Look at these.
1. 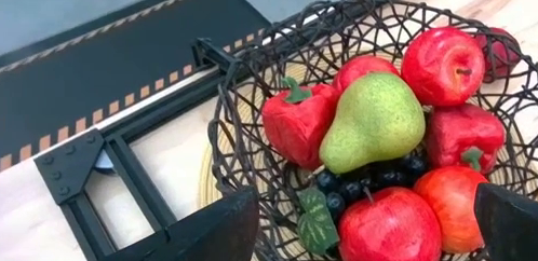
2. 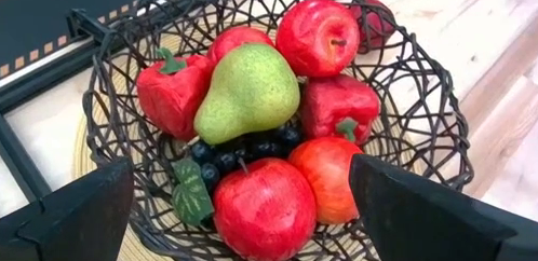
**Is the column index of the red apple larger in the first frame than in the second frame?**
yes

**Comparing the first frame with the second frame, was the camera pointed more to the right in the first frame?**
no

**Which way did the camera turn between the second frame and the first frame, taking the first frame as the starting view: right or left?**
right

